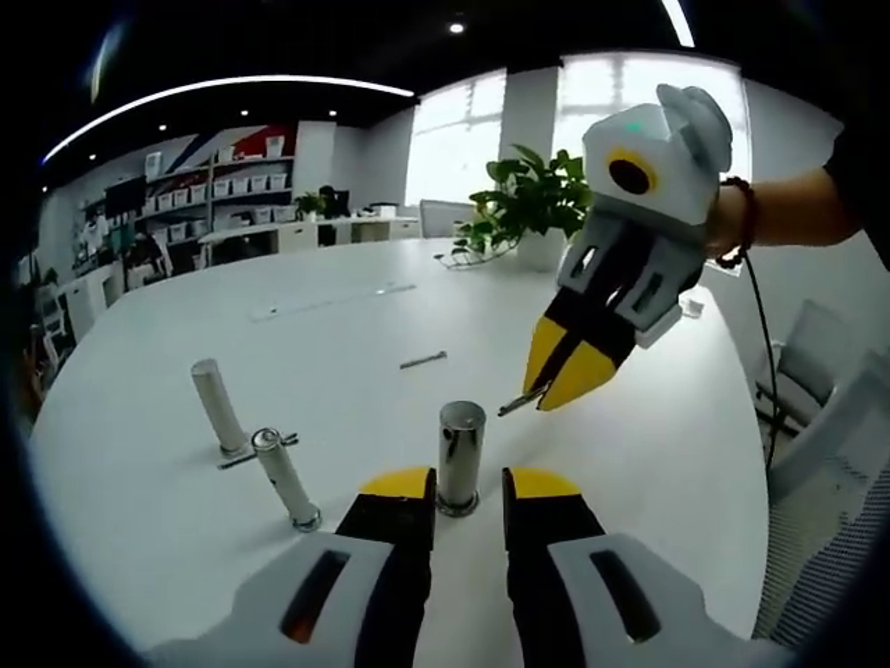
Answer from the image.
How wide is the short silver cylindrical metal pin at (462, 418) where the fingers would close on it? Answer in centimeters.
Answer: 1.8 cm
